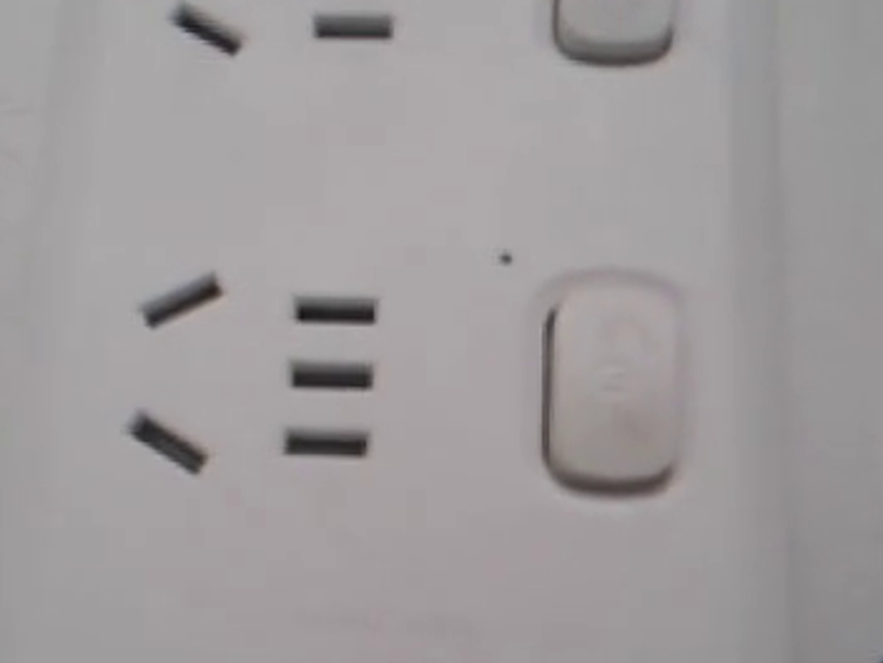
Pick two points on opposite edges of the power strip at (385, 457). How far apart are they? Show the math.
Physical span ≈ 6.4 cm
Endpoints: (46, 457), (758, 457)
Apparent span = 758 - 46 = 712 px
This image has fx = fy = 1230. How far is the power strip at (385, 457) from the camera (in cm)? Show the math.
Distance = focal length · physical span / apparent span = 1230 · 6.4 / 712 = 11.1 cm
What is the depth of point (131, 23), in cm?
12.4
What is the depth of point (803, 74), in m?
0.149
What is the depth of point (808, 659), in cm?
13.3
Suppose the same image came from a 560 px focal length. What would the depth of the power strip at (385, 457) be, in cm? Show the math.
Distance = focal length · physical span / apparent span = 560 · 6.4 / 712 = 5.0 cm
